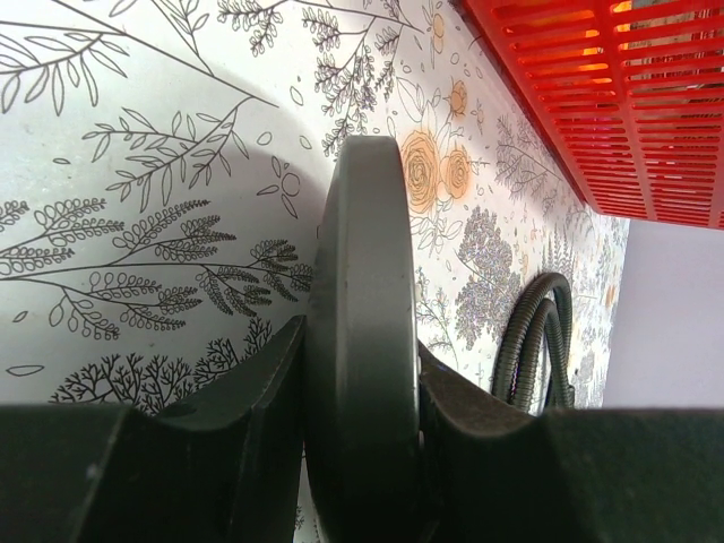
Query: Are the camera and pixel (246, 406) separated by more than 30 millimetres?
[a] Yes [b] No
Result: [a]
Query: Any idea how far pixel (242, 269) is from pixel (246, 406)?
[a] 24 millimetres [b] 15 millimetres [c] 41 millimetres [d] 69 millimetres
Result: [d]
Query: Work out how far pixel (562, 66) is from the camera's viewpoint.
[a] 152 millimetres [b] 378 millimetres [c] 240 millimetres
Result: [c]
Query: At what distance from the camera does pixel (229, 179) appear?
[a] 63 millimetres [b] 15 millimetres [c] 131 millimetres [d] 31 millimetres
Result: [c]
Query: What is the distance between the camera and pixel (682, 172)?
[a] 595 millimetres [b] 329 millimetres
Result: [b]
Query: Which one is closer to the lens, pixel (596, 194) or pixel (242, 269), in this image?
[a] pixel (242, 269) [b] pixel (596, 194)
Result: [a]
